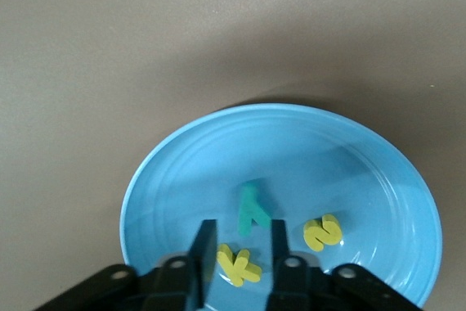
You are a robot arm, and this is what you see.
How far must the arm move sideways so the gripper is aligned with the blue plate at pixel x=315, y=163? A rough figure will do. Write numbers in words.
right: forty-three millimetres
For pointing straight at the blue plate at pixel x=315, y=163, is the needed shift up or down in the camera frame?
up
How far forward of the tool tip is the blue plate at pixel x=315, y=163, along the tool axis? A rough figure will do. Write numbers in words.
thirty-four millimetres
